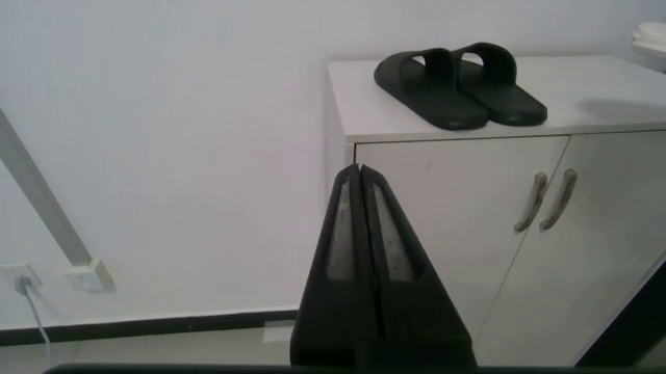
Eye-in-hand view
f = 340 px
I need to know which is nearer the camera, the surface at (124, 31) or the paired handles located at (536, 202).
paired handles located at (536, 202)

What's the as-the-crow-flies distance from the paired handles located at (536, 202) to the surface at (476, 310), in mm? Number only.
233

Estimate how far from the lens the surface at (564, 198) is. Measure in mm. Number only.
412

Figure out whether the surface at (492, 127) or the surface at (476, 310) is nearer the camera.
surface at (492, 127)

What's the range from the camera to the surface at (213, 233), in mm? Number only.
745

